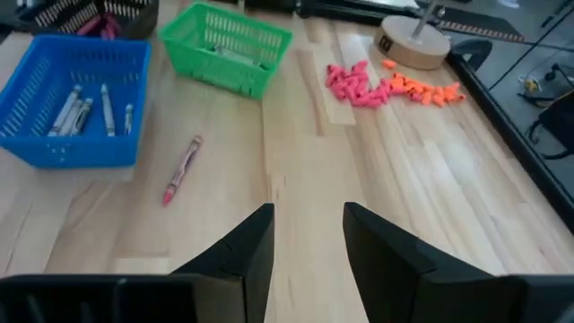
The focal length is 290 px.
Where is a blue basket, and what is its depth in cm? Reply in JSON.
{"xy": [66, 61], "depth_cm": 33.0}
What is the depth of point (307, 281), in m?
0.263
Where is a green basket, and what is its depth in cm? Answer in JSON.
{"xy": [226, 48], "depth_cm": 44.9}
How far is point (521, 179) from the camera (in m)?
0.407
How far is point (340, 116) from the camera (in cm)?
41.4
